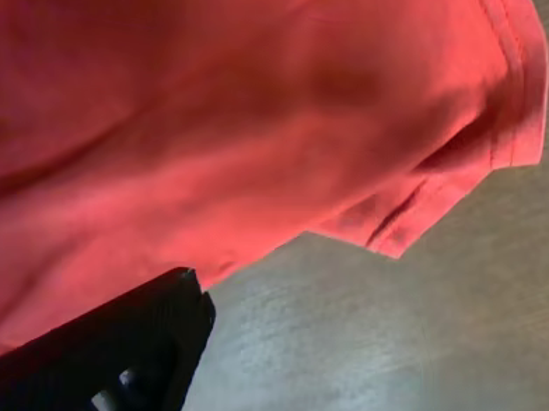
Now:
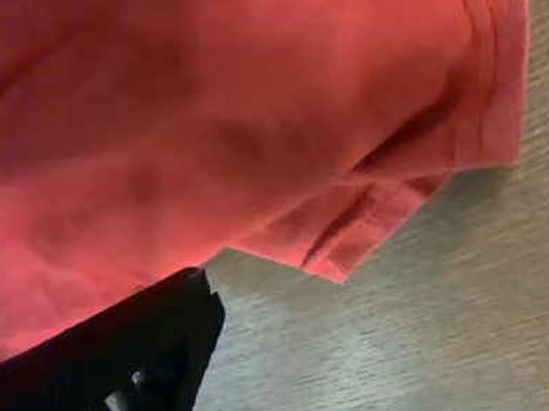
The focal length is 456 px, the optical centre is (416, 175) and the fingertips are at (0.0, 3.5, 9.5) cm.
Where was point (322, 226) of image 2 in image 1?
[386, 212]
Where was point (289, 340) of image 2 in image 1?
[346, 310]
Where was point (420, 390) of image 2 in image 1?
[453, 353]
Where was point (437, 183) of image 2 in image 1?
[477, 180]
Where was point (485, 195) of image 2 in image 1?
[510, 190]
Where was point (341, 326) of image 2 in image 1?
[391, 296]
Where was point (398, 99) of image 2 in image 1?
[451, 116]
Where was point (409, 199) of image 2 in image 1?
[454, 191]
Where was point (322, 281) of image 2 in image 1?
[382, 257]
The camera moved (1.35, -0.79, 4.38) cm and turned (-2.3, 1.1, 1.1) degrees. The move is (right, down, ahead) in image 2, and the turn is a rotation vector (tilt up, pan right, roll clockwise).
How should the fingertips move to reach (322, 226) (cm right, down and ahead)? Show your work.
Same point in image 1: (386, 212)
Lens distortion: small
Without the rotation = (386, 212) rotated by (2.3, -1.1, -1.1) degrees = (378, 194)
Disparity in x = 378 - 322 = 56 px
Pixels from centre = 378 - 416 = -38 px
Depth = (focal length * move right - pixels from centre * move ahead) / disparity = (456 * 1.35 - (-38) * 4.38) / 56 = (615.6 - (-166.44)) / 56 = 782.04 / 56 = 14.0 cm
Right of the camera = (x - centre x) * depth / focal length = (322 - 416) * 14.0 / 456 = -2.9 cm
Down from the camera = (y - centre y) * depth / focal length = (226 - 175) * 14.0 / 456 = 1.6 cm
From the fingertips = (right, down, depth) - fingertips = (-2.9, 1.6, 14.0) - (0.0, 3.5, 9.5) = (-2.9, -1.9, 4.5) cm
Between the fingers? no
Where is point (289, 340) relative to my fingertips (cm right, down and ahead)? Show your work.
Same point in image 1: (346, 310)
Lens distortion: small
Without the rotation = (346, 310) rotated by (2.3, -1.1, -1.1) degrees = (340, 292)
Disparity in x = 340 - 289 = 51 px
Pixels from centre = 340 - 416 = -76 px
Depth = (focal length * move right - pixels from centre * move ahead) / disparity = (456 * 1.35 - (-76) * 4.38) / 51 = (615.6 - (-332.88)) / 51 = 948.48 / 51 = 18.6 cm
Right of the camera = (x - centre x) * depth / focal length = (289 - 416) * 18.6 / 456 = -5.2 cm
Down from the camera = (y - centre y) * depth / focal length = (340 - 175) * 18.6 / 456 = 6.7 cm
From the fingertips = (right, down, depth) - fingertips = (-5.2, 6.7, 18.6) - (0.0, 3.5, 9.5) = (-5.2, 3.2, 9.1) cm
Between the fingers? no
